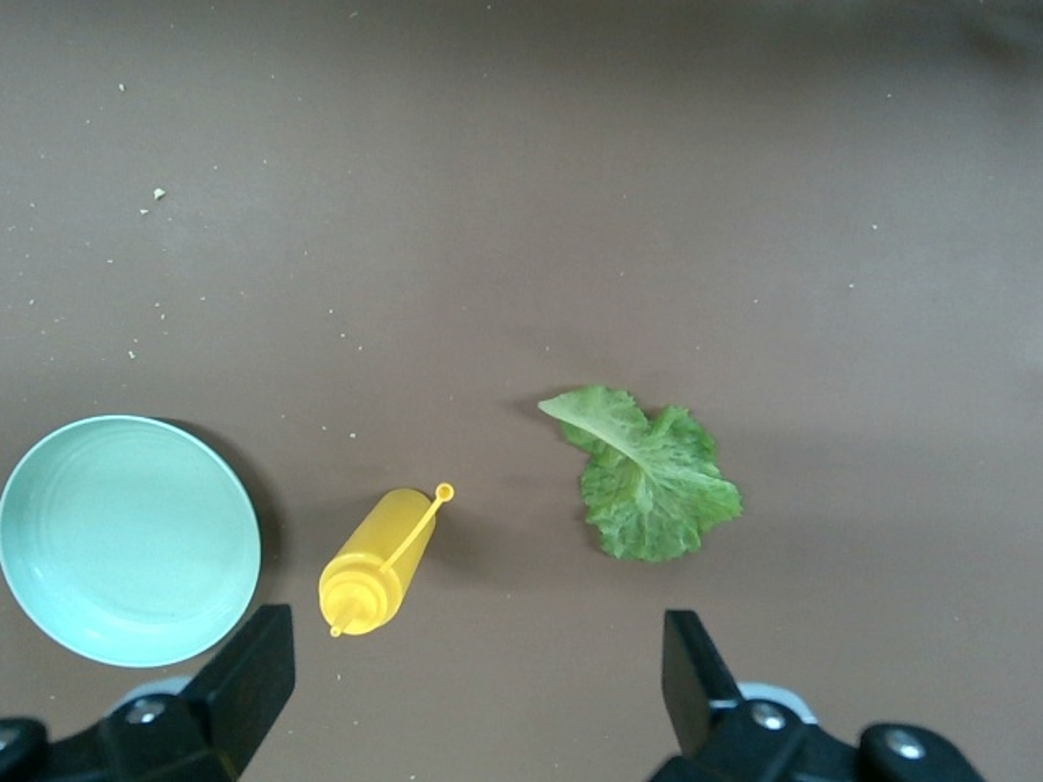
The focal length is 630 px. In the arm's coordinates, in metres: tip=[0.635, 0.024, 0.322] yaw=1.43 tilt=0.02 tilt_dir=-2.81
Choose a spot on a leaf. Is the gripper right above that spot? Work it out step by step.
Leaf: at (654, 489)
Going straight down, the gripper lands at: (511, 430)
Error right in the image ≈ 0.106 m
Error up in the image ≈ -0.044 m
Image right, in the arm's axes = (cos(yaw), sin(yaw)) = (cos(1.43), sin(1.43)) = (0.140, 0.990)
Image up, in the arm's axes = (-sin(yaw), cos(yaw)) = (-0.990, 0.140)
Move = error right × image right + error up × image up = 0.106 × (0.140, 0.990) + (-0.044) × (-0.990, 0.140) = (0.058, 0.099) m
New position = tip + move = (0.635, 0.024) + (0.058, 0.099) = (0.693, 0.123) m
Distance to move = √(0.058² + 0.099²) = 0.115 m
Lined up (within 0.02 m)? 0.115 ≥ 0.02, so no
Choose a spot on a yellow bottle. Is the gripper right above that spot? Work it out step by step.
Yellow bottle: at (364, 582)
Going straight down, the gripper lands at: (511, 430)
Error right in the image ≈ -0.079 m
Error up in the image ≈ -0.060 m
Image right, in the arm's axes = (cos(yaw), sin(yaw)) = (cos(1.43), sin(1.43)) = (0.140, 0.990)
Image up, in the arm's axes = (-sin(yaw), cos(yaw)) = (-0.990, 0.140)
Move = error right × image right + error up × image up = -0.079 × (0.140, 0.990) + (-0.060) × (-0.990, 0.140) = (0.048, -0.087) m
New position = tip + move = (0.635, 0.024) + (0.048, -0.087) = (0.683, -0.063) m
Distance to move = √(0.048² + (-0.087)²) = 0.099 m
Lined up (within 0.02 m)? 0.099 ≥ 0.02, so no
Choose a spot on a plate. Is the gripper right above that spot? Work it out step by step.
Plate: at (132, 538)
Going straight down, the gripper lands at: (511, 430)
Error right in the image ≈ -0.301 m
Error up in the image ≈ -0.081 m
Image right, in the arm's axes = (cos(yaw), sin(yaw)) = (cos(1.43), sin(1.43)) = (0.140, 0.990)
Image up, in the arm's axes = (-sin(yaw), cos(yaw)) = (-0.990, 0.140)
Move = error right × image right + error up × image up = -0.301 × (0.140, 0.990) + (-0.081) × (-0.990, 0.140) = (0.038, -0.309) m
New position = tip + move = (0.635, 0.024) + (0.038, -0.309) = (0.673, -0.285) m
Distance to move = √(0.038² + (-0.309)²) = 0.311 m
Lined up (within 0.02 m)? 0.311 ≥ 0.02, so no
